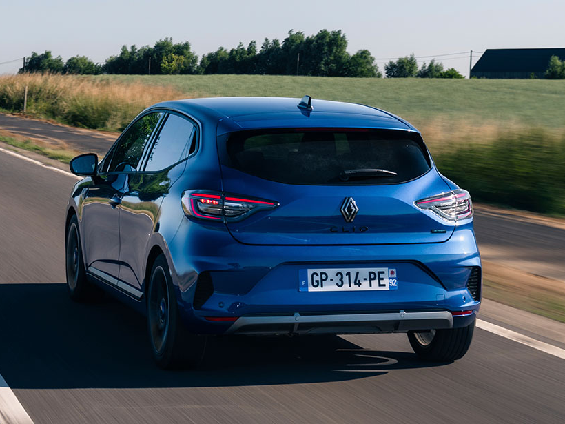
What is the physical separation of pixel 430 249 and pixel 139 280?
1830 millimetres

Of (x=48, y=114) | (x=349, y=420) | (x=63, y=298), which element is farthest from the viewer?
(x=48, y=114)

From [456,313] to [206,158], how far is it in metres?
1.63

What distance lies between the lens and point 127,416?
175 inches

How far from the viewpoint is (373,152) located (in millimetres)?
5165

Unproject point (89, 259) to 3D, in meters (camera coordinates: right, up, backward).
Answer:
(-1.44, -0.35, -6.88)

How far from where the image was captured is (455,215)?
5150 millimetres

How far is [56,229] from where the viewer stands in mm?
10995

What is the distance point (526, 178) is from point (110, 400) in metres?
12.2

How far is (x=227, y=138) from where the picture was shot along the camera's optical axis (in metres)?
5.12

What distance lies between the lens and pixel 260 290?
15.7ft

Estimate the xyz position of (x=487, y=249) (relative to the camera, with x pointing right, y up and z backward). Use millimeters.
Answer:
(2386, -433, -10687)

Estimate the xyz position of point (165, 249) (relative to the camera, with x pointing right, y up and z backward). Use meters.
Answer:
(-0.65, -0.21, -5.11)

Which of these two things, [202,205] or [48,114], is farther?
[48,114]

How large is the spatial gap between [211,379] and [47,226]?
21.5 ft

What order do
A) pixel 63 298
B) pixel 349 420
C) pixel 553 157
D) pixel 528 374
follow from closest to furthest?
pixel 349 420, pixel 528 374, pixel 63 298, pixel 553 157

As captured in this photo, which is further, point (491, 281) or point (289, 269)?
point (491, 281)

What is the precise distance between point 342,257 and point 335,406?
2.51 feet

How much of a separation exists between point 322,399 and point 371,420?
402 millimetres

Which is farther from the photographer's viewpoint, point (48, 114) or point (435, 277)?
point (48, 114)

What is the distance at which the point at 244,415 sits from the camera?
4501 mm

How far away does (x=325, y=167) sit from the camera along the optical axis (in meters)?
5.00

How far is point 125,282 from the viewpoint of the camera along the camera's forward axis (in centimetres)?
604
